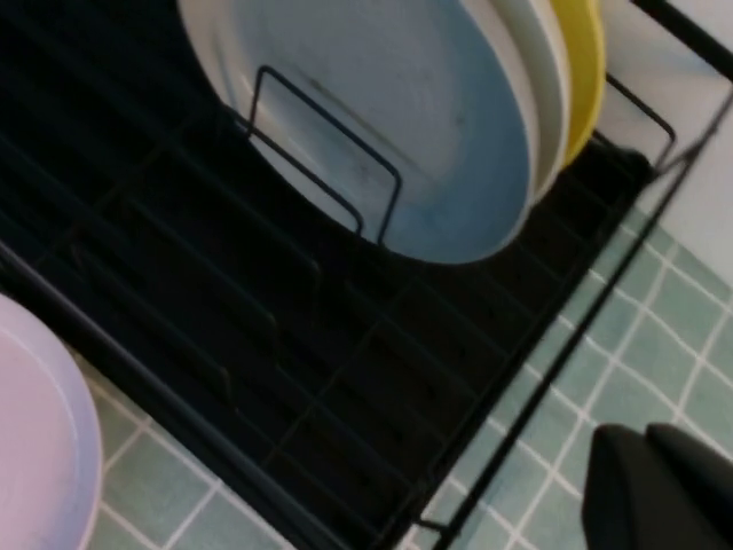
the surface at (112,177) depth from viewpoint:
40.2 centimetres.
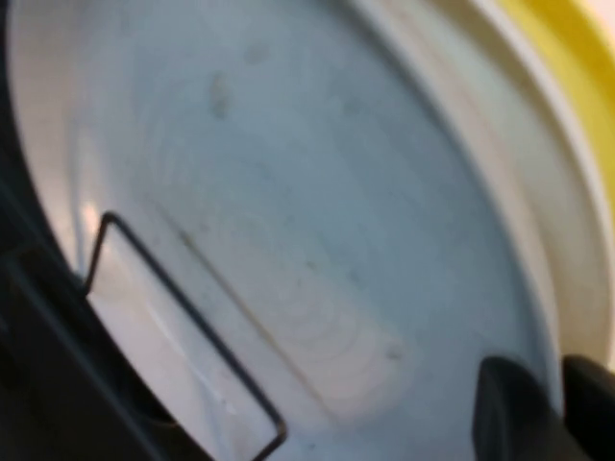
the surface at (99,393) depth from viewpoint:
25.0 centimetres.
